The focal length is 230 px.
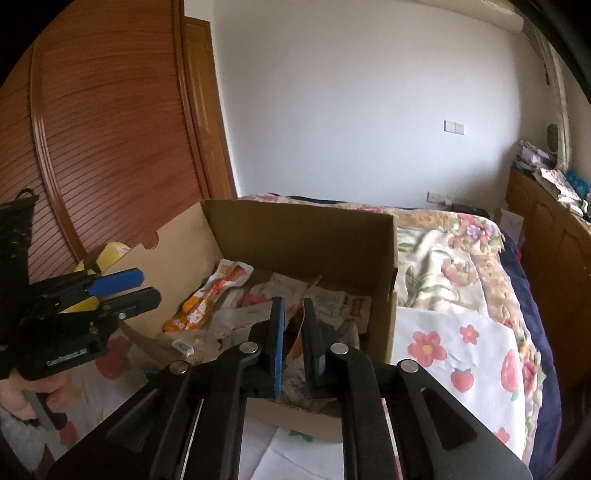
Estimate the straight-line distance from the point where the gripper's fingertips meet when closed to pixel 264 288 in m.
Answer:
0.201

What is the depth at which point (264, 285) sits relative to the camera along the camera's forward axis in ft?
1.087

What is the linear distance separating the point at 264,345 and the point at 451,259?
0.888m

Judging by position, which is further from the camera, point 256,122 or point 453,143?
point 256,122

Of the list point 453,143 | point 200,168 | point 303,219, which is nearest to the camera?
point 303,219

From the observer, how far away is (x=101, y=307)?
0.372 ft

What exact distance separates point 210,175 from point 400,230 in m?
0.948

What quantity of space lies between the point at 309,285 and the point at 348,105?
162.1 centimetres

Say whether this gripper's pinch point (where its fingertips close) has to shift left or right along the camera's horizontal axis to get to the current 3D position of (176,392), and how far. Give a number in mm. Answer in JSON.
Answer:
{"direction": "left", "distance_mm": 37}

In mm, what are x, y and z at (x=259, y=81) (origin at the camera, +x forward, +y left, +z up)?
(1537, 247, 1361)

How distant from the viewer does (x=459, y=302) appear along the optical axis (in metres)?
0.542

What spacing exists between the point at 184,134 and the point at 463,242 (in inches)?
52.63

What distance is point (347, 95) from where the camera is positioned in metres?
1.393

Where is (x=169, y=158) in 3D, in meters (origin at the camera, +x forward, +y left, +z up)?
(0.838, 0.520, 0.371)

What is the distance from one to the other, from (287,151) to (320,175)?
355 millimetres

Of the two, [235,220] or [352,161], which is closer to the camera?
[235,220]

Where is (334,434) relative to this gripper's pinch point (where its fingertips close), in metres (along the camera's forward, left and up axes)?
(0.024, -0.041, -0.138)

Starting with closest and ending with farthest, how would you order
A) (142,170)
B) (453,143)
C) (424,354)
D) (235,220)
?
(424,354) < (235,220) < (142,170) < (453,143)

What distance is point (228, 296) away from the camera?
320mm

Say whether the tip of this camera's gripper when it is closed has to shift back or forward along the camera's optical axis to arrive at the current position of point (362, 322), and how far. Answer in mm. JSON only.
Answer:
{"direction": "forward", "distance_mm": 138}

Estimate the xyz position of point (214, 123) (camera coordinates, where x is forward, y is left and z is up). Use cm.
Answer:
(169.5, 65.2, 104.9)

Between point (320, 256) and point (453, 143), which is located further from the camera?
point (453, 143)

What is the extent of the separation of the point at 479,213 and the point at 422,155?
0.672 meters

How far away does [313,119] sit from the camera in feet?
5.262

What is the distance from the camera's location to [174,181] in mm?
894

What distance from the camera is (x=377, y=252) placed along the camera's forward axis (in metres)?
0.282

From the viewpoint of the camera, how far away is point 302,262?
0.341 meters
